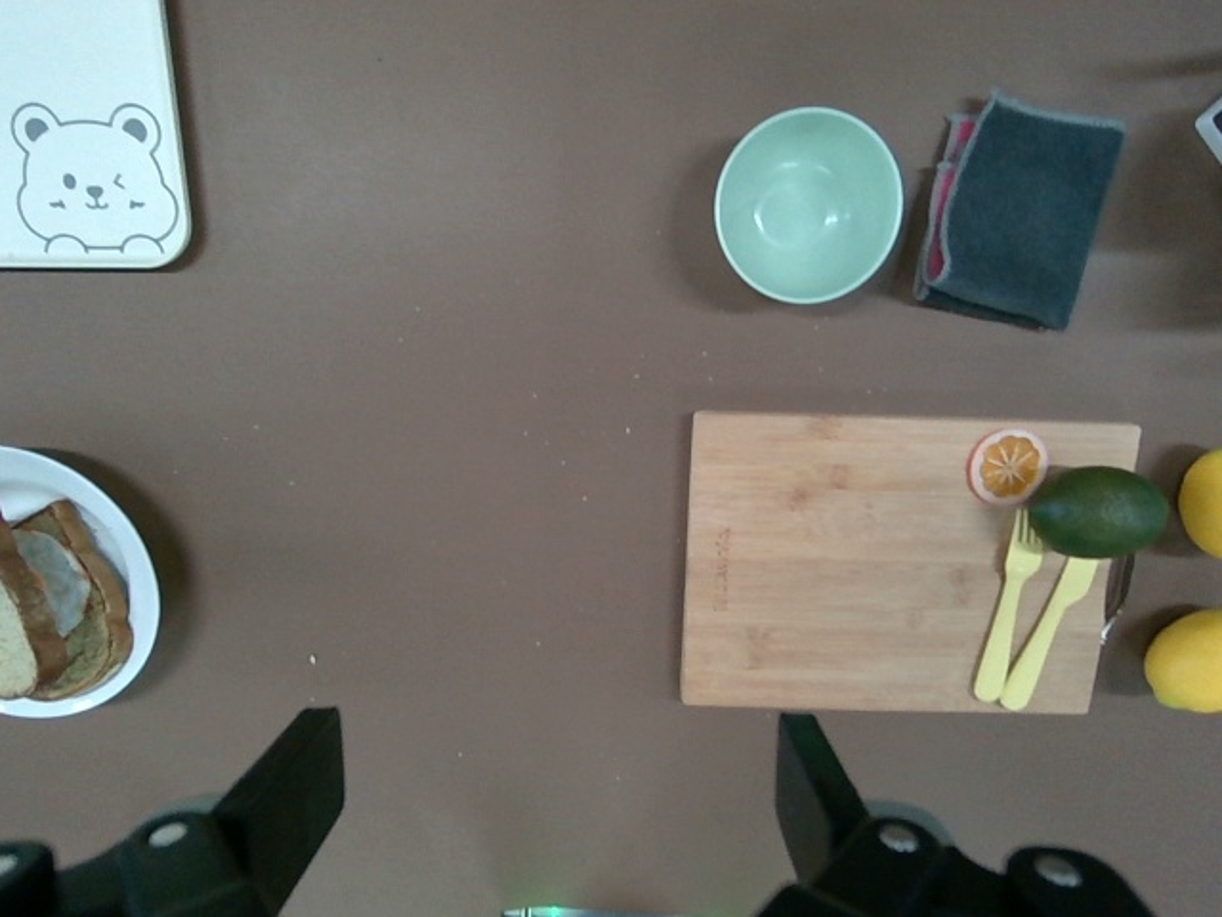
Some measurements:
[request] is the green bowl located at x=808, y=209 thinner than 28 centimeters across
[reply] Yep.
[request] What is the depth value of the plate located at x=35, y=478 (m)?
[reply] 0.55 meters.
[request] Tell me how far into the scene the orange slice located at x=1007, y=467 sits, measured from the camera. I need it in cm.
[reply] 54 centimeters.
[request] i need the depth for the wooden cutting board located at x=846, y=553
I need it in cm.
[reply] 56 centimeters.
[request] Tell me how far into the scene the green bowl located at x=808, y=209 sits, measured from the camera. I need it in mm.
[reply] 507 millimeters.
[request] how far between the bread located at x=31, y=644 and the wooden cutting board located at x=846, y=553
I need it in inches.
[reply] 24 inches.
